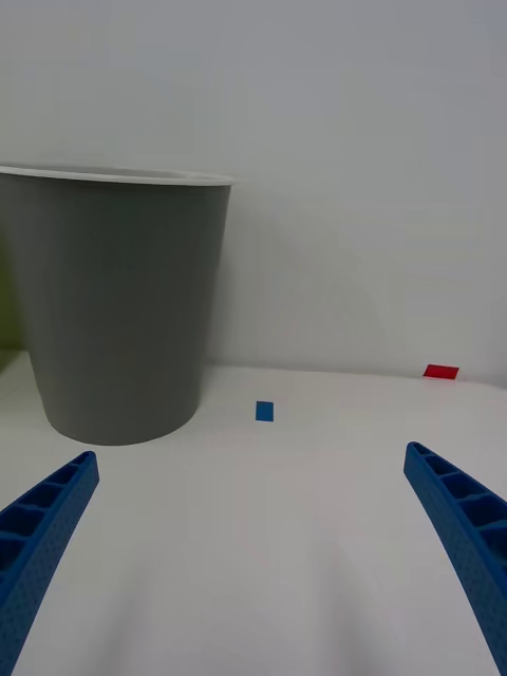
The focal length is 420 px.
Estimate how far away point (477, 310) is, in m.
0.52
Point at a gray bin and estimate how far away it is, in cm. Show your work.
Pixel: (115, 317)
Endpoints: (19, 303), (211, 311)
Span in pixels = √((211 - 19)² + (311 - 303)²) = 192 px
Actual span ≈ 15.9 cm
Depth = focal length × actual span / span in pixels = 420 × 15.9 / 192 = 34.8 cm
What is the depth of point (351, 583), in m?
0.27
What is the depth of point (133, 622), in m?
0.23
